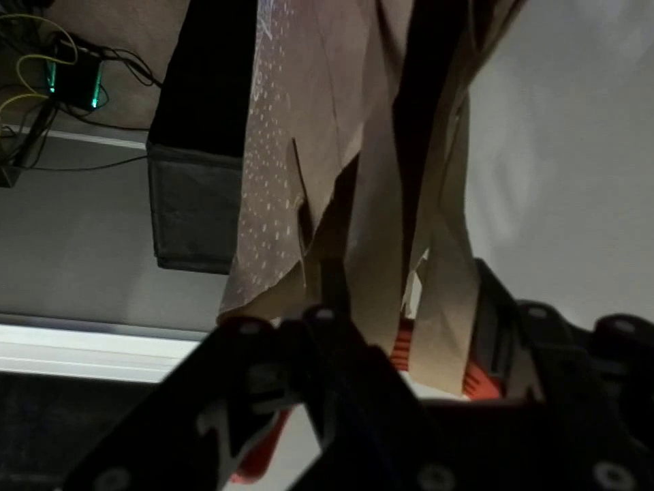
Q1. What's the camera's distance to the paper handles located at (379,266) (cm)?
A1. 16.5 cm

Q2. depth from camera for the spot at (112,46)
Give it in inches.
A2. 68.6 in

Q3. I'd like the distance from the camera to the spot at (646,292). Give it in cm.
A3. 60.1 cm

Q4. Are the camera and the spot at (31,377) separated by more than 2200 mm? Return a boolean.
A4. false

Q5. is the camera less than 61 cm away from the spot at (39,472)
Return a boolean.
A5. false

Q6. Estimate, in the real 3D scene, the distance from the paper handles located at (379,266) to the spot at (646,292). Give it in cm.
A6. 56.8 cm

